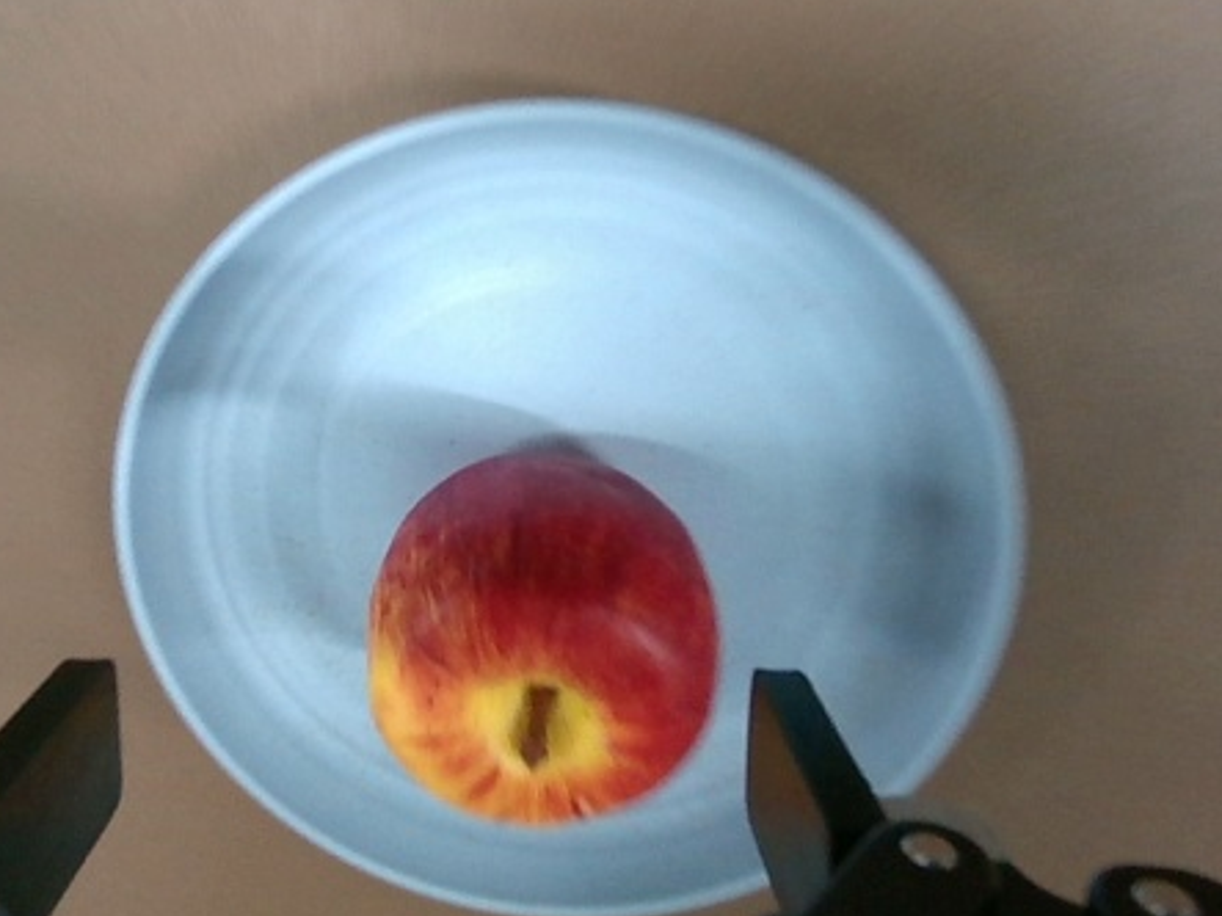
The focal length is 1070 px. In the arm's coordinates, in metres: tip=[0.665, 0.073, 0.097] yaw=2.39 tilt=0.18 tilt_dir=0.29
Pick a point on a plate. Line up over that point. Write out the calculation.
Plate: at (624, 280)
Where the gripper would land: (463, 617)
Gap right in the picture ≈ 0.030 m
Gap up in the picture ≈ 0.053 m
Picture right, in the arm's axes = (cos(yaw), sin(yaw)) = (cos(2.39), sin(2.39)) = (-0.731, 0.683)
Picture up, in the arm's axes = (-sin(yaw), cos(yaw)) = (-0.683, -0.731)
Move = gap right * picture right + gap up * picture up = 0.030 * (-0.731, 0.683) + 0.053 * (-0.683, -0.731) = (-0.058, -0.018) m
Goal = tip + move = (0.665, 0.073) + (-0.058, -0.018) = (0.607, 0.055) m
Distance to move = sqrt((-0.058)^2 + (-0.018)^2) = 0.061 m
Lined up to begin with (within 0.02 m)? 0.061 >= 0.02, so no
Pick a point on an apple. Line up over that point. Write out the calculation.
Apple: at (544, 633)
Where the gripper would land: (463, 617)
Gap right in the picture ≈ 0.015 m
Gap up in the picture ≈ -0.003 m
Picture right, in the arm's axes = (cos(yaw), sin(yaw)) = (cos(2.39), sin(2.39)) = (-0.731, 0.683)
Picture up, in the arm's axes = (-sin(yaw), cos(yaw)) = (-0.683, -0.731)
Move = gap right * picture right + gap up * picture up = 0.015 * (-0.731, 0.683) + (-0.003) * (-0.683, -0.731) = (-0.009, 0.012) m
Goal = tip + move = (0.665, 0.073) + (-0.009, 0.012) = (0.656, 0.085) m
Distance to move = sqrt((-0.009)^2 + 0.012^2) = 0.015 m
Lined up to begin with (within 0.02 m)? 0.015 < 0.02, so yes
